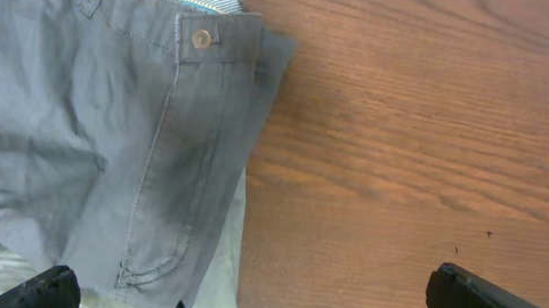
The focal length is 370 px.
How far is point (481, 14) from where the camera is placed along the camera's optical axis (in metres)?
0.427

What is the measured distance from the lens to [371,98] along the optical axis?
375 mm

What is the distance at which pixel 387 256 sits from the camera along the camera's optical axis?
33.5 cm

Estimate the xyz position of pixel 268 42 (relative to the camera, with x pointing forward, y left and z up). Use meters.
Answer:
(0.342, 0.006, 0.103)

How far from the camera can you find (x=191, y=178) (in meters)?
0.259

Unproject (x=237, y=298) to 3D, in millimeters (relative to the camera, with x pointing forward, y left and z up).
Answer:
(304, 31, -119)

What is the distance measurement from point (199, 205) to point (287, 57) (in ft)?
0.564

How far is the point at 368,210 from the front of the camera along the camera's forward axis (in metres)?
0.343

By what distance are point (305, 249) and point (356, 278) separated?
5.1 centimetres

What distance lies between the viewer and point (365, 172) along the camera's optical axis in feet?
1.156

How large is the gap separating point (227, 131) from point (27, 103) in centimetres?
14.7

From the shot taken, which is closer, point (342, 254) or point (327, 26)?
point (342, 254)

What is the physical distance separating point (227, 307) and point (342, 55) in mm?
263

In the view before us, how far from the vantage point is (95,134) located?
28.6 cm

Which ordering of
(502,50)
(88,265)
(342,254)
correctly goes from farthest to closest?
1. (502,50)
2. (342,254)
3. (88,265)

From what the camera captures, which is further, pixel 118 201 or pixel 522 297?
pixel 522 297

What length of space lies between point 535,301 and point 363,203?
0.180 m

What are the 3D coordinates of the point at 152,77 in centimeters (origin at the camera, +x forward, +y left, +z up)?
(27.5, 9.2, 5.8)

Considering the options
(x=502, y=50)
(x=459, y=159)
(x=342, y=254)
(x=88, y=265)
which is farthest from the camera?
(x=502, y=50)

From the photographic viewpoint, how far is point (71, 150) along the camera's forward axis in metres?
0.275

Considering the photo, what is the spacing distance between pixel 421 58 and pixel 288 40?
14.9cm

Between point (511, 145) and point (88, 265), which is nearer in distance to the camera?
point (88, 265)

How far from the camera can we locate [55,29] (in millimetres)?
274
